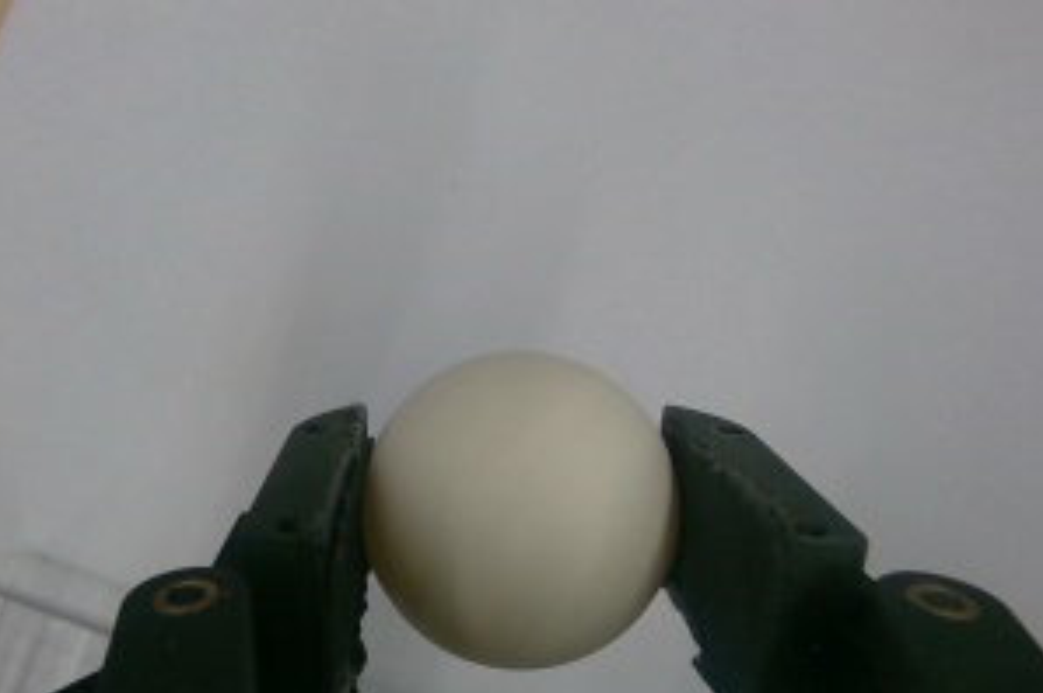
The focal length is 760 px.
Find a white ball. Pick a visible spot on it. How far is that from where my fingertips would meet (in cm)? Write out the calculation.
Where the fingertips would meet: pixel (516, 464), depth: about 11.2 cm
White ball: pixel (523, 516), depth: about 7.3 cm
Forward = object depth - fingertip depth = 7.3 - 11.2 = -3.9 cm
Right of the fingertips: about -0.3 cm
Down from the fingertips: about 0.3 cm
Total distance = sqrt(forward^2 + right^2 + down^2) = sqrt((-3.9)^2 + (-0.3)^2 + 0.3^2) = 3.9 cm
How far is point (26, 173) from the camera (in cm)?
34.2
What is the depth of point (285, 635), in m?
0.07
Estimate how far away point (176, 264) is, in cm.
31.8
